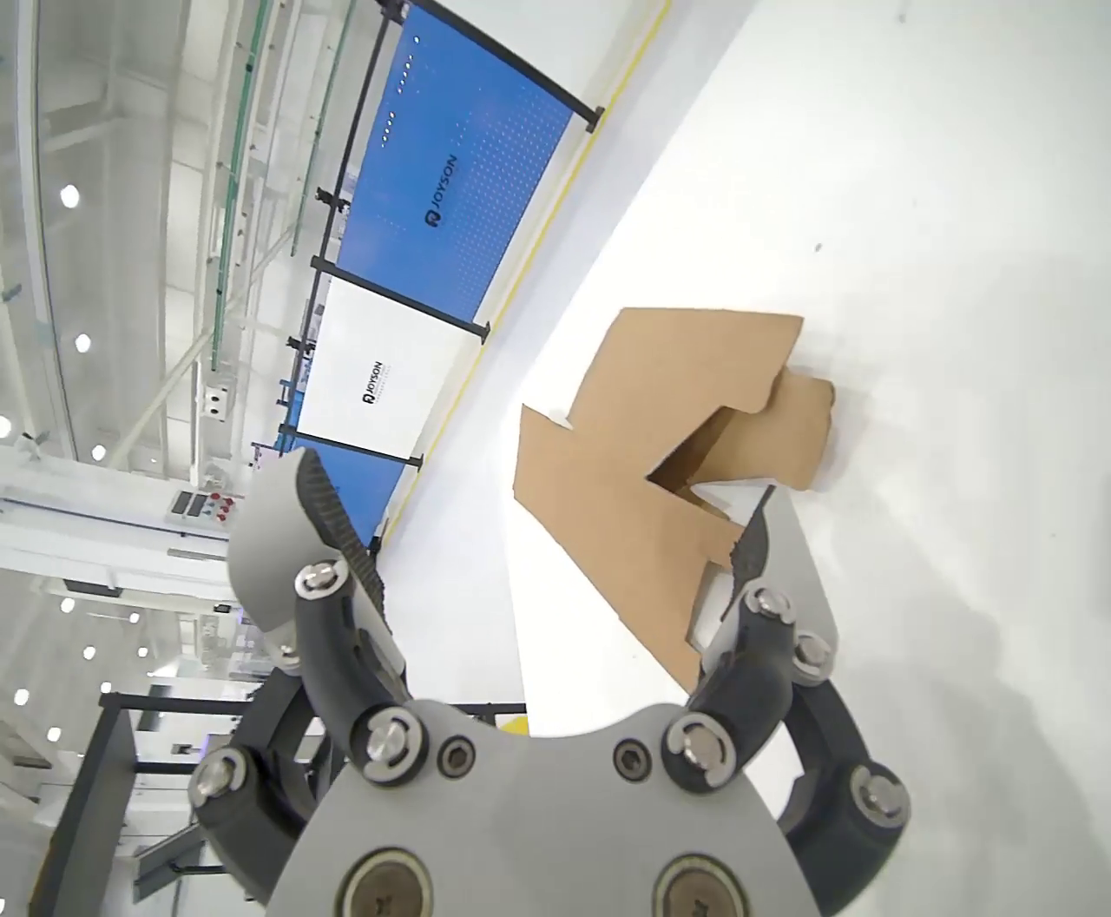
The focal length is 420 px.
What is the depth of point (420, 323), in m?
2.724
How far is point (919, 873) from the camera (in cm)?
9.6
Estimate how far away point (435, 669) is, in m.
2.083
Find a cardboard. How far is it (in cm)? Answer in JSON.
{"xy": [684, 399], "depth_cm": 20.4}
